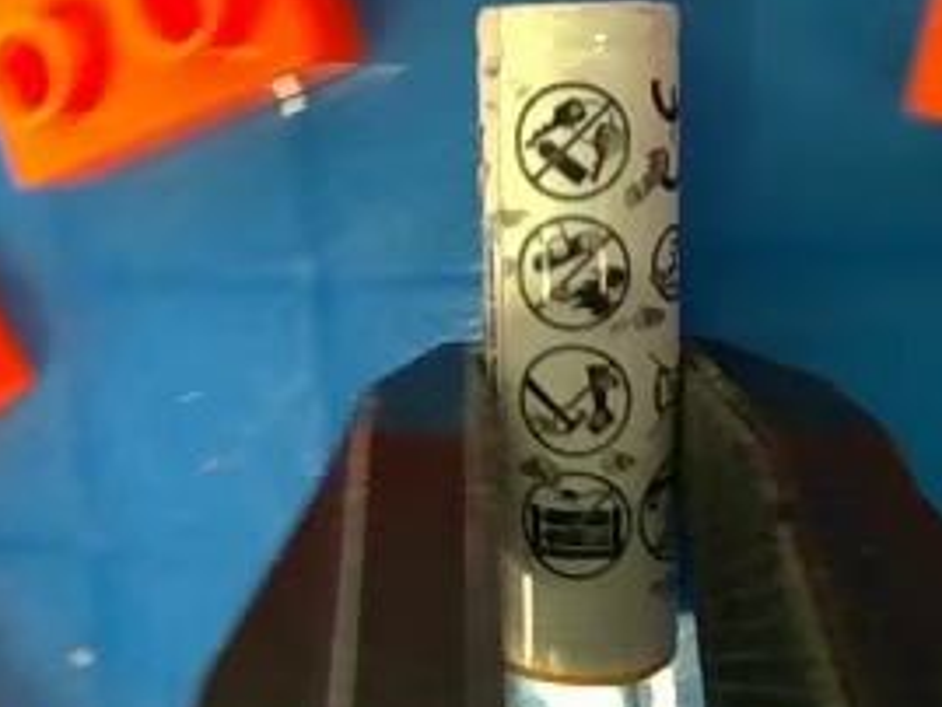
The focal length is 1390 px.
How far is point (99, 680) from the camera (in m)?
0.137
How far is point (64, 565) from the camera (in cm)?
13.6
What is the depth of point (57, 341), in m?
0.133
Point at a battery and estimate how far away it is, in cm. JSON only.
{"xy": [583, 330], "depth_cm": 9.4}
